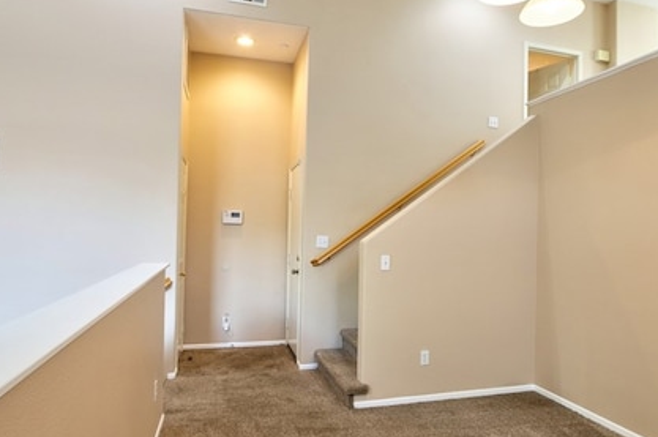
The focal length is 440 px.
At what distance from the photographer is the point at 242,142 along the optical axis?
5.62 metres

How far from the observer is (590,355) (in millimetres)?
3188

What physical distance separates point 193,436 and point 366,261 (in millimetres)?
1771

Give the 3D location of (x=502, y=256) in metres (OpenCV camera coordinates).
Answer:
(1.60, 0.35, 3.79)

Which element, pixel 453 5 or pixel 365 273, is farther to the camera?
pixel 453 5

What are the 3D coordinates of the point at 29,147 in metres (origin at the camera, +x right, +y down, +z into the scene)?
(-2.64, -0.63, 4.31)

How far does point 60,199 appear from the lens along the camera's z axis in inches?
171

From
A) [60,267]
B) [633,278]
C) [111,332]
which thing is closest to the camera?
[111,332]

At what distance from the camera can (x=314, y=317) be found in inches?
182

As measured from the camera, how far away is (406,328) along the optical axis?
143 inches

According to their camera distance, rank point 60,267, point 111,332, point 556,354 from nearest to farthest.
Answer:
point 111,332 < point 556,354 < point 60,267

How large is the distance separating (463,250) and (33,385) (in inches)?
126

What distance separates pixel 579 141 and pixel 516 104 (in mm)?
1982

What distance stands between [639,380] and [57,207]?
501 centimetres

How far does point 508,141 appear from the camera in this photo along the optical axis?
149 inches

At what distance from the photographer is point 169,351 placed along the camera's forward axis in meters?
4.42

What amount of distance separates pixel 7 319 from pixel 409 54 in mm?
4691

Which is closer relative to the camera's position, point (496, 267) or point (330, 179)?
point (496, 267)

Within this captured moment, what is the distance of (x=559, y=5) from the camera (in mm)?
2739

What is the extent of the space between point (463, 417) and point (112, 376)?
258cm

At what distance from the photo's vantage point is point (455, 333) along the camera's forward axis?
3.71m

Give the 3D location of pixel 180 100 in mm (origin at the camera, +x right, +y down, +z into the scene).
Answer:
(-1421, -1165, 4557)

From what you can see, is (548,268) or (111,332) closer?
(111,332)
